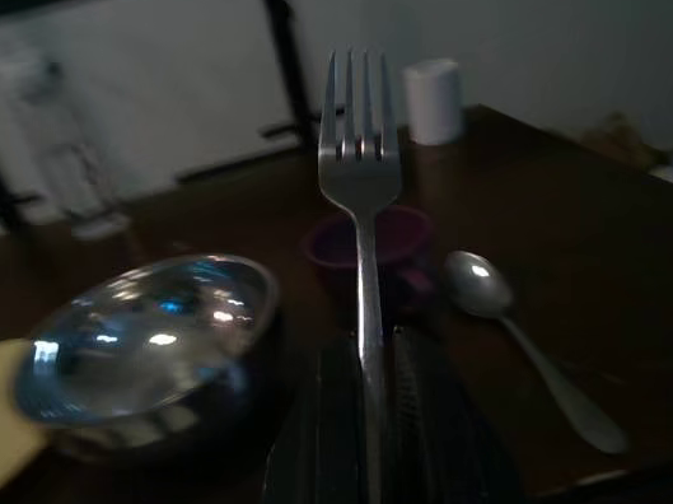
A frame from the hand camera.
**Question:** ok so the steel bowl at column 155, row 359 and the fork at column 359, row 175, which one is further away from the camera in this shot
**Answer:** That would be the steel bowl.

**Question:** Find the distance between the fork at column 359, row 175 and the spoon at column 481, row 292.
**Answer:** roughly 245 millimetres

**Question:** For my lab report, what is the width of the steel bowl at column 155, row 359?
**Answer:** Around 156 millimetres across.

